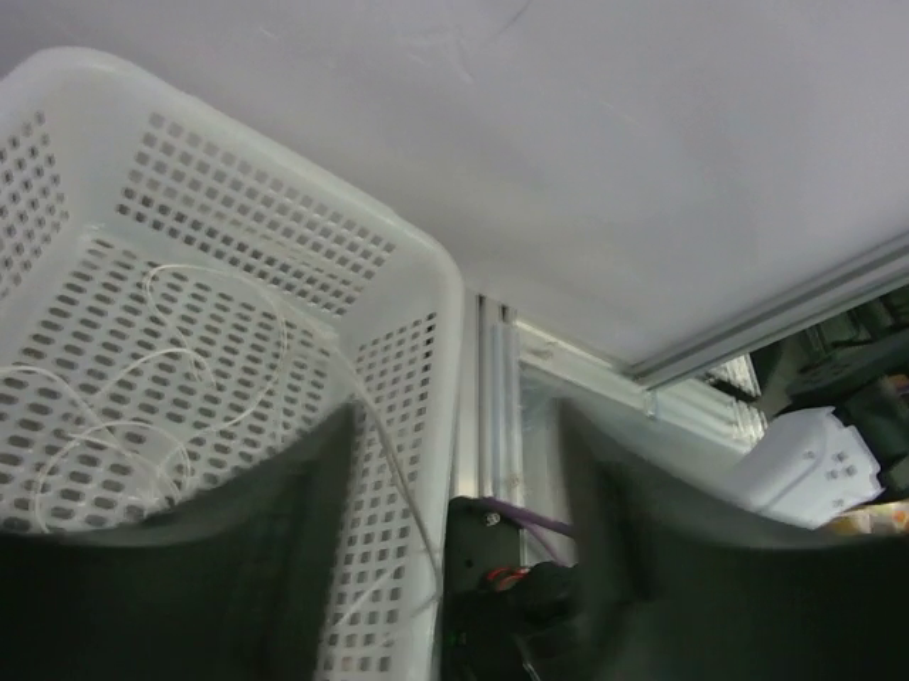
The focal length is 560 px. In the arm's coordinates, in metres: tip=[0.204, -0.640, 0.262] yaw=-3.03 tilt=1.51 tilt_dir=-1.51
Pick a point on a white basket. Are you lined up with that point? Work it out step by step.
White basket: at (128, 178)
Where the gripper would land if lowered vertically: (212, 575)
Error right in the picture: about -0.114 m
Error up in the picture: about 0.202 m
Picture right, in the arm's axes = (cos(yaw), sin(yaw)) = (cos(-3.03), sin(-3.03)) = (-0.994, -0.111)
Picture up, in the arm's axes = (-sin(yaw), cos(yaw)) = (0.111, -0.994)
Move = error right * picture right + error up * picture up = -0.114 * (-0.994, -0.111) + 0.202 * (0.111, -0.994) = (0.136, -0.188) m
Target = tip + move = (0.204, -0.640) + (0.136, -0.188) = (0.340, -0.828) m
Length of the move = sqrt(0.136^2 + (-0.188)^2) = 0.232 m
Lined up (within 0.02 m)? 0.232 >= 0.02, so no
